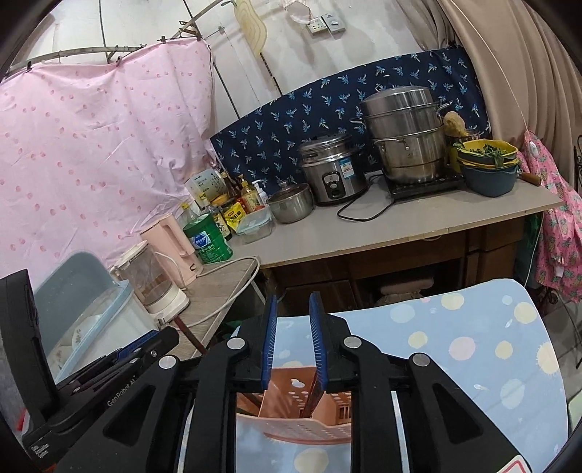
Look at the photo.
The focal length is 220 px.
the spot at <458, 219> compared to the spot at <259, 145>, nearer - the spot at <458, 219>
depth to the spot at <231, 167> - 1213 mm
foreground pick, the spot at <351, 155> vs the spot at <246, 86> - the spot at <351, 155>
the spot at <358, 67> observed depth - 743 mm
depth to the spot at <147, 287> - 557 mm
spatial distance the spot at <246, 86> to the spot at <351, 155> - 752 mm
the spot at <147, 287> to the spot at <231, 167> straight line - 874 mm
